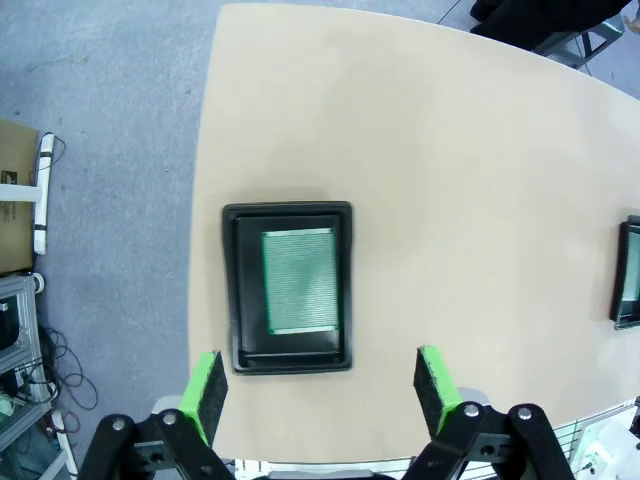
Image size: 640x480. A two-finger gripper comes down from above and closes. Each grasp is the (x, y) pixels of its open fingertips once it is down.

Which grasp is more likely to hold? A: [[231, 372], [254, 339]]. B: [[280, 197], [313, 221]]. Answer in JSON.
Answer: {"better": "A", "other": "slips"}

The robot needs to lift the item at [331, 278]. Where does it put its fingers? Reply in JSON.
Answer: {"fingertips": [[302, 288], [356, 286]]}

